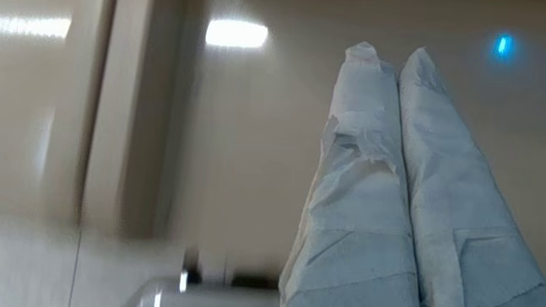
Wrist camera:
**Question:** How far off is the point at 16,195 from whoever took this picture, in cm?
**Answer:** 25.0 cm

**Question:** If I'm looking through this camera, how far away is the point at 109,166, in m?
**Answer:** 0.213 m

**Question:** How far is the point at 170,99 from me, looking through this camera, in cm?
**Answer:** 23.1 cm

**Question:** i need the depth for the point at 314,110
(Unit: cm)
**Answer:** 21.9 cm

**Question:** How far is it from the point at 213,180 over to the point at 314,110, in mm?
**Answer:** 50 mm

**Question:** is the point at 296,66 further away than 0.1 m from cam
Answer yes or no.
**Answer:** Yes

